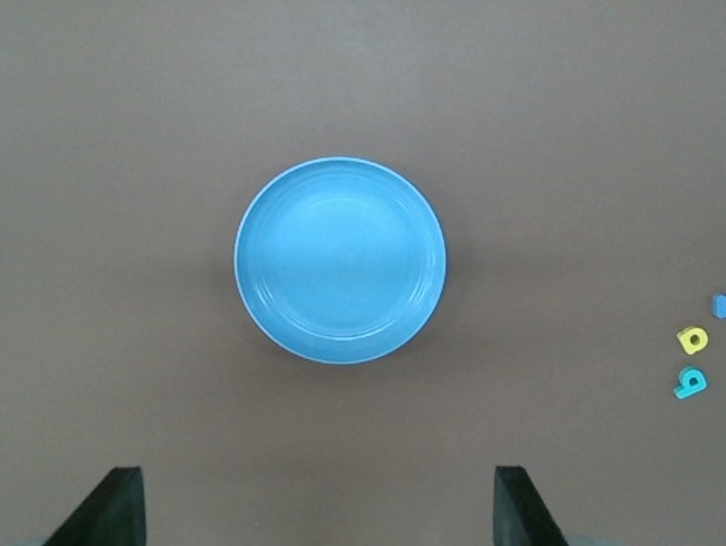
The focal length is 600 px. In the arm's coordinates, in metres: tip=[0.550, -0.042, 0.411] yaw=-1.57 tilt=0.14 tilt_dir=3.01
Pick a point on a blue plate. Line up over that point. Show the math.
Blue plate: pixel (339, 263)
Spot straight below the gripper: (355, 224)
Error right in the image ≈ -0.016 m
Error up in the image ≈ -0.037 m
Image right, in the arm's axes = (cos(yaw), sin(yaw)) = (cos(-1.57), sin(-1.57)) = (0.001, -1.000)
Image up, in the arm's axes = (-sin(yaw), cos(yaw)) = (1.000, 0.001)
Move = error right · image right + error up · image up = -0.016 · (0.001, -1.000) + (-0.037) · (1.000, 0.001) = (-0.037, 0.016) m
New position = tip + move = (0.550, -0.042) + (-0.037, 0.016) = (0.513, -0.026) m
Length of the move = √((-0.037)² + 0.016²) = 0.040 m
Lined up already (within 0.02 m)? 0.040 ≥ 0.02, so no
